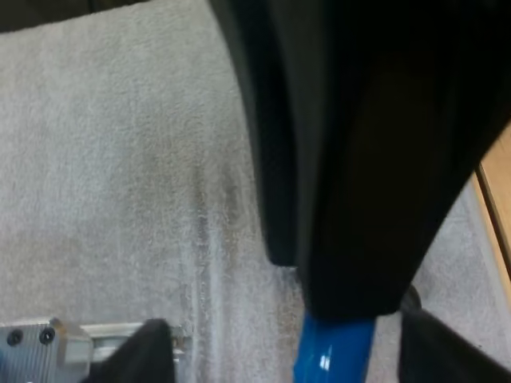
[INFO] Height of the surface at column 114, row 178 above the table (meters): 0.00
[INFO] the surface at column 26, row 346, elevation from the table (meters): 0.06
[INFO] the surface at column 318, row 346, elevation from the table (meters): 0.22
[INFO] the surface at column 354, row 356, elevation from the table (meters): 0.21
